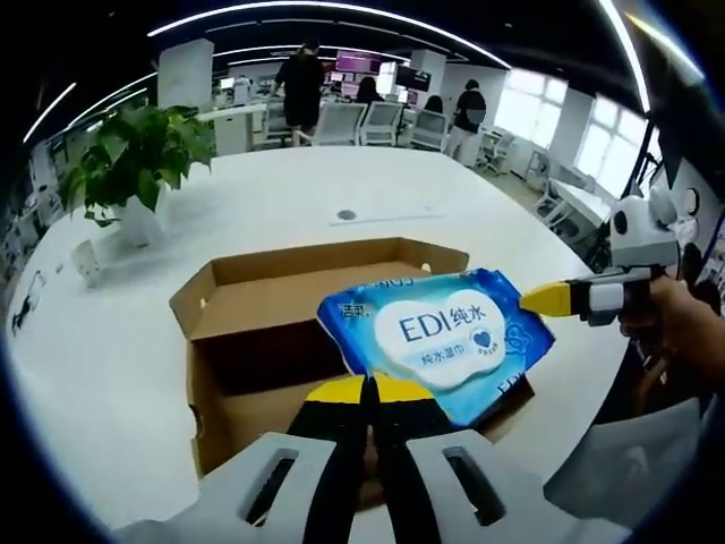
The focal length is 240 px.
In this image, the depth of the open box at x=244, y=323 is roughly 0.19 m.
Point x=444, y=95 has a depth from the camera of 5.14 m.
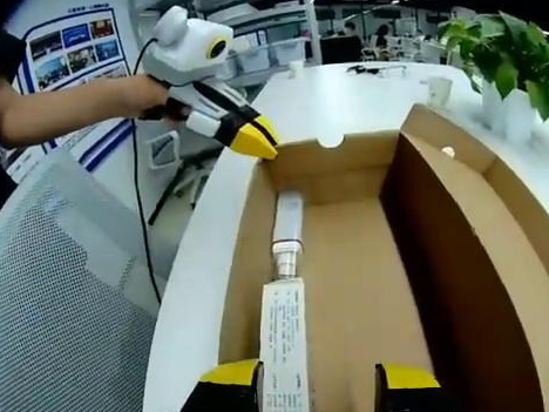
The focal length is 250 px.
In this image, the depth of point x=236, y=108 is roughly 0.26 m.
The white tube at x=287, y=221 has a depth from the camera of 0.25 m.
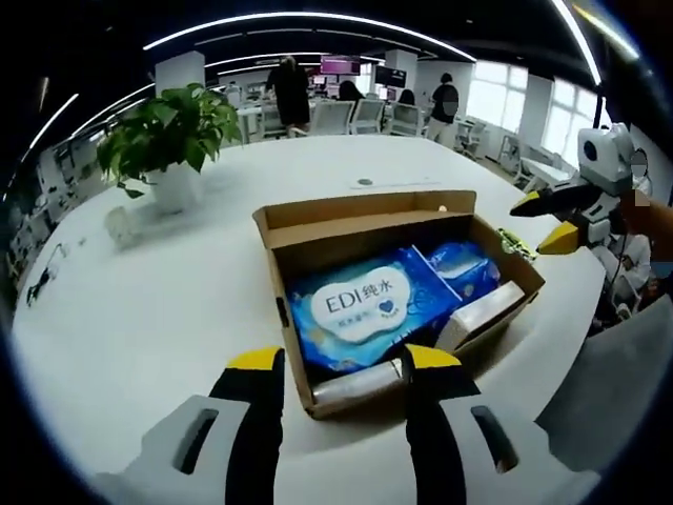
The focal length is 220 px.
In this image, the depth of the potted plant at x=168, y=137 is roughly 0.28 m.
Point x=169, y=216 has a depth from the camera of 0.41 m.
